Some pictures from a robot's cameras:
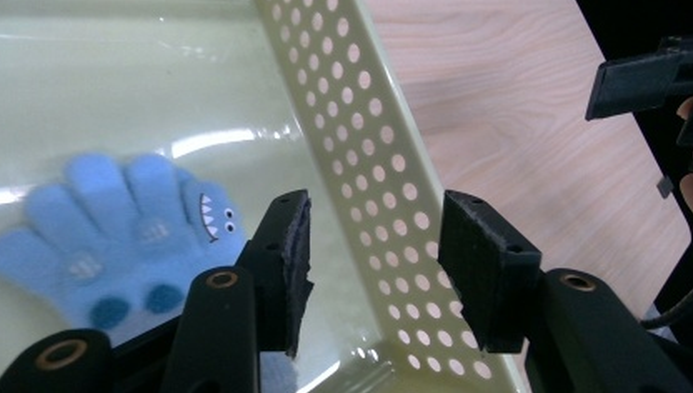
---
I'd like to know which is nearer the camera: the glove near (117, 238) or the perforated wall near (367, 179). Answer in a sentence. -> Of the glove near (117, 238) and the perforated wall near (367, 179), the lower depth value goes to the glove.
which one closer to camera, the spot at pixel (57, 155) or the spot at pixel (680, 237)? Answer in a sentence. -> In the depth comparison of the spot at pixel (57, 155) and the spot at pixel (680, 237), the closer one is the spot at pixel (57, 155).
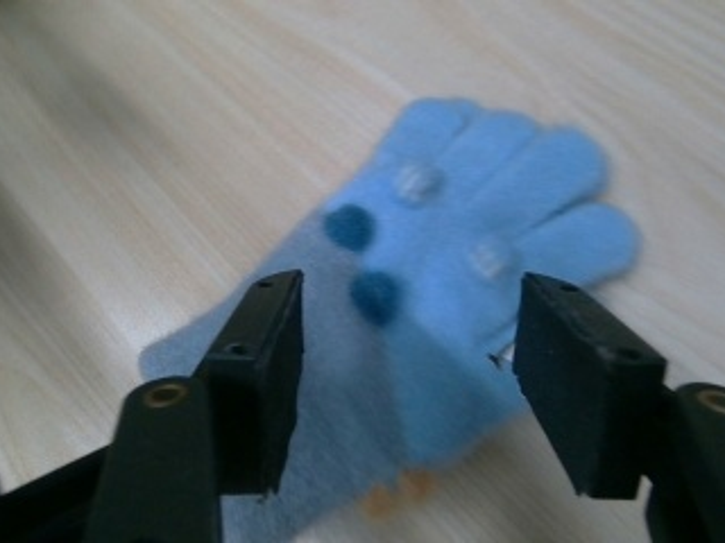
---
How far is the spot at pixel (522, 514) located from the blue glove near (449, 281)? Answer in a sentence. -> Between the spot at pixel (522, 514) and the blue glove near (449, 281), the distance is 62 mm.
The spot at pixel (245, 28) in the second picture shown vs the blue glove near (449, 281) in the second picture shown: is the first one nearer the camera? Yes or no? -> No.
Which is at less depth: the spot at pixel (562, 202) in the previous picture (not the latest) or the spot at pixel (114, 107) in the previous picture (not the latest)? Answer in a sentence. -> In the comparison between the spot at pixel (562, 202) in the previous picture (not the latest) and the spot at pixel (114, 107) in the previous picture (not the latest), the closer to the camera is the spot at pixel (114, 107) in the previous picture (not the latest).
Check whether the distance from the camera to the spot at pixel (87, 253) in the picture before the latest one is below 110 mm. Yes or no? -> No.
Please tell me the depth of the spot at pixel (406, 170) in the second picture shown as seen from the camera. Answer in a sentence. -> The camera is separated from the spot at pixel (406, 170) in the second picture shown by 146 mm.
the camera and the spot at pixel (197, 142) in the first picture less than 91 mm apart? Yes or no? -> No.
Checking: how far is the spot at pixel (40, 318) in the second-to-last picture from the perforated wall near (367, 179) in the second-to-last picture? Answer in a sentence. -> Between the spot at pixel (40, 318) in the second-to-last picture and the perforated wall near (367, 179) in the second-to-last picture, the distance is 159 mm.
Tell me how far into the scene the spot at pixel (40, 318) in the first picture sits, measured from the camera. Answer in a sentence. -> Seen from the camera, the spot at pixel (40, 318) in the first picture lies at a depth of 149 mm.
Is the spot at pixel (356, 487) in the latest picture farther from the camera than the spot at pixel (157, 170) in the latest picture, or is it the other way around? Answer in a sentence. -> Measured from the camera, the farther of the spot at pixel (356, 487) in the latest picture and the spot at pixel (157, 170) in the latest picture is the spot at pixel (157, 170) in the latest picture.
